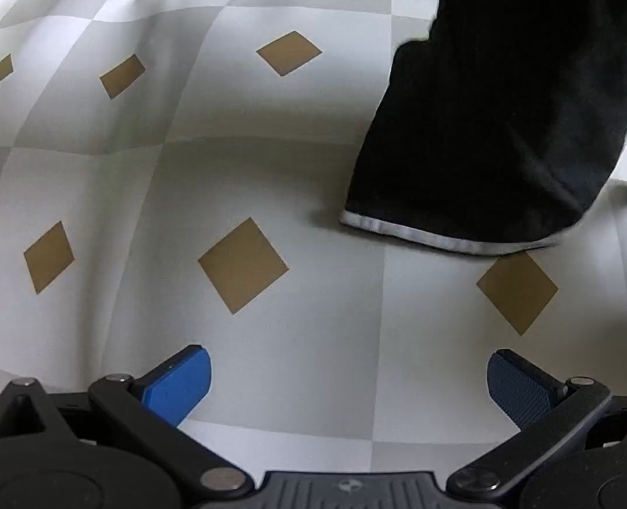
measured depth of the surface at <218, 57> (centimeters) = 33
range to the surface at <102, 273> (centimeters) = 27
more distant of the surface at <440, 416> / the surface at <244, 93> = surface at <244, 93>
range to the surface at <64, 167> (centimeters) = 31
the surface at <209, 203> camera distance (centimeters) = 27
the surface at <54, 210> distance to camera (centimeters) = 30
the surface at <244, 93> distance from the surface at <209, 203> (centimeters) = 10
